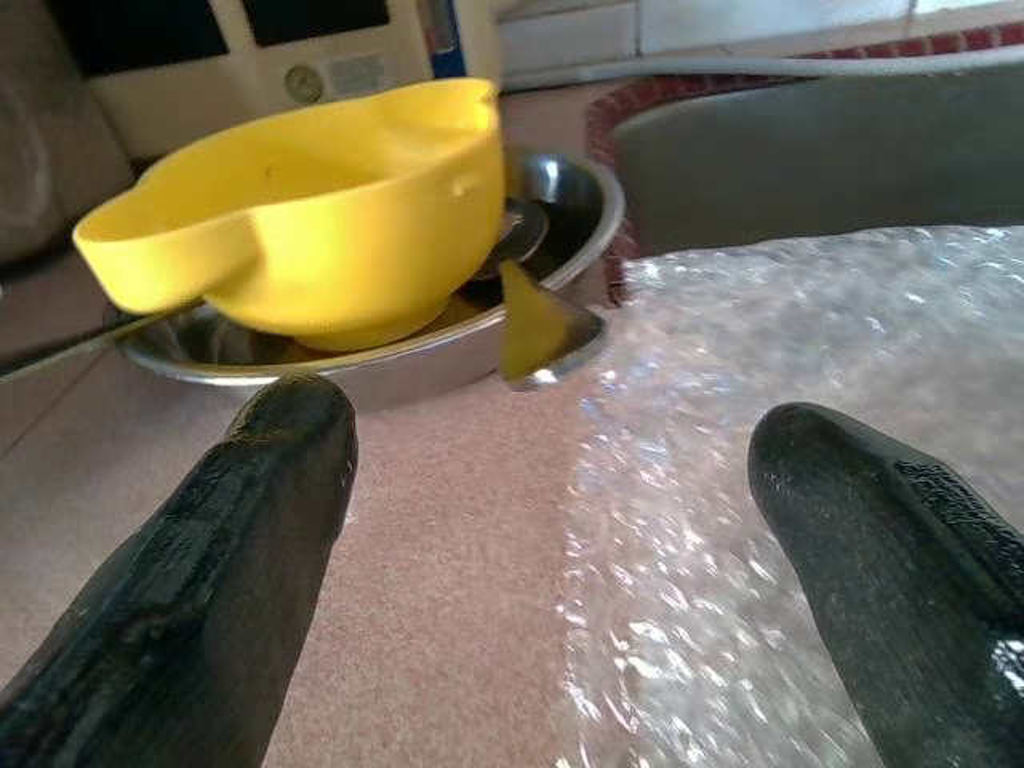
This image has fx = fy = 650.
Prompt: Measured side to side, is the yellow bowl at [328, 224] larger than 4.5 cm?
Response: yes

